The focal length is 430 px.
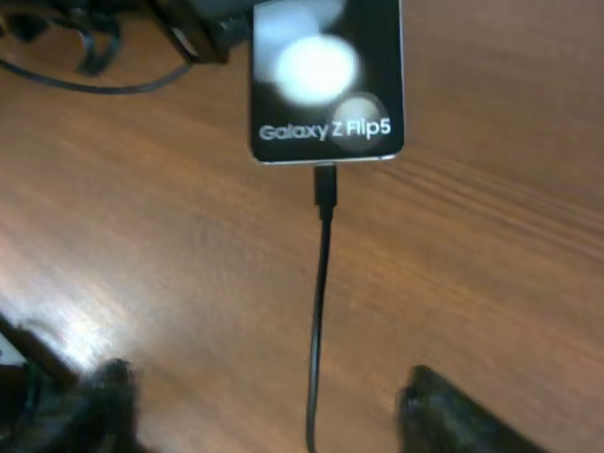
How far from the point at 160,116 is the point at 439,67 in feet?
1.07

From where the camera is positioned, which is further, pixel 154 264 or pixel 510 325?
pixel 154 264

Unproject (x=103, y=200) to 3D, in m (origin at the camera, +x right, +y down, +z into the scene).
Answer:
(-0.238, -0.031, 0.502)

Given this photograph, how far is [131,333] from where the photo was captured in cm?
42.1

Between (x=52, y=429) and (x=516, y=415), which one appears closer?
(x=52, y=429)

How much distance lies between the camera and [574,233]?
13.47 inches

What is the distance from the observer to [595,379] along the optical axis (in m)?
0.30

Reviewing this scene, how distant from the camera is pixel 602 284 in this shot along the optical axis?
12.74 inches

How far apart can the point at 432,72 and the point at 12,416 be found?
19.94 inches

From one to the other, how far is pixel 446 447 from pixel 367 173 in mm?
351

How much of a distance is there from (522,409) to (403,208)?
0.577ft

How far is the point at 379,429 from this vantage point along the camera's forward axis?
328 millimetres

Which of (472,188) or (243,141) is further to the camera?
(243,141)

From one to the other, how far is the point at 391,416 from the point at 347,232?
6.10 inches

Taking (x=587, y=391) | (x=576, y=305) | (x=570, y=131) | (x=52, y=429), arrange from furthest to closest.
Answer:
1. (x=570, y=131)
2. (x=576, y=305)
3. (x=587, y=391)
4. (x=52, y=429)

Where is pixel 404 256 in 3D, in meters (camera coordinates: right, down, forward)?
(0.086, 0.025, 0.373)

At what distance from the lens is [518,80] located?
0.41 metres

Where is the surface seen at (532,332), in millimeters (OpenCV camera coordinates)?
(167, 77, 325)

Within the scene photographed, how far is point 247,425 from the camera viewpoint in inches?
14.01

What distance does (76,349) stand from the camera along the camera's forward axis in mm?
432

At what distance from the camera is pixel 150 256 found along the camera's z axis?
449 mm

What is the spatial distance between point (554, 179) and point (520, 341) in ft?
0.45

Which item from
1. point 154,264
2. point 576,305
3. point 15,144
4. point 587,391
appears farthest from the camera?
point 15,144
